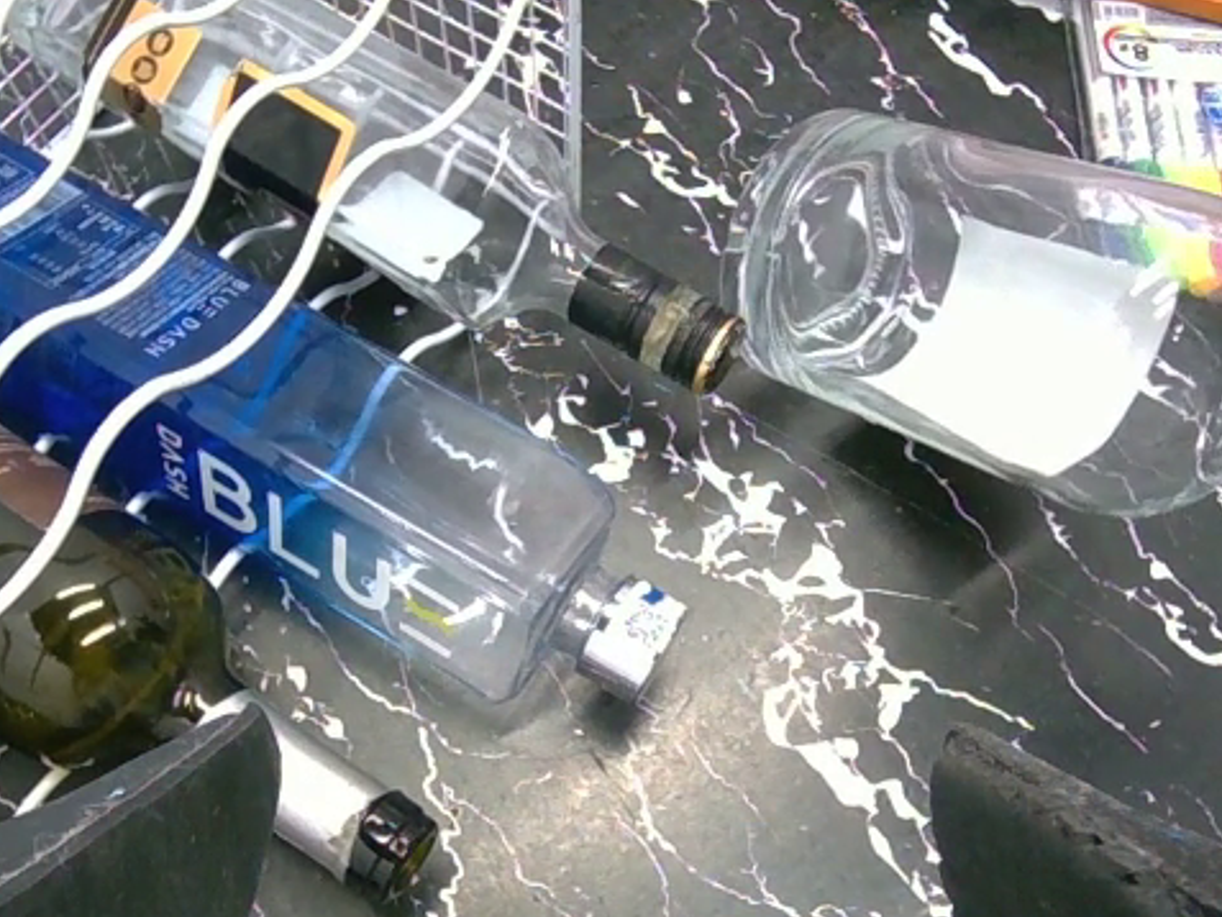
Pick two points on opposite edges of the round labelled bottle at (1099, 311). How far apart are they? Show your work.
Actual size ≈ 8.5 cm
Opposite edges: (1047, 491), (1139, 178)
Size in pixels = sqrt((1139 - 1047)^2 + (491 - 178)^2) = 326 px
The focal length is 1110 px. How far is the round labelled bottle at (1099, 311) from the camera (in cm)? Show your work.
Depth = focal length * actual size / size in pixels = 1110 * 8.5 / 326 = 28.9 cm
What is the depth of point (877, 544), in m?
0.395
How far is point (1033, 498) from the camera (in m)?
0.404
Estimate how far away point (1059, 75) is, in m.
0.475
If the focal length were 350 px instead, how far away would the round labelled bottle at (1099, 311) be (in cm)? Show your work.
Depth = focal length * actual size / size in pixels = 350 * 8.5 / 326 = 9.1 cm
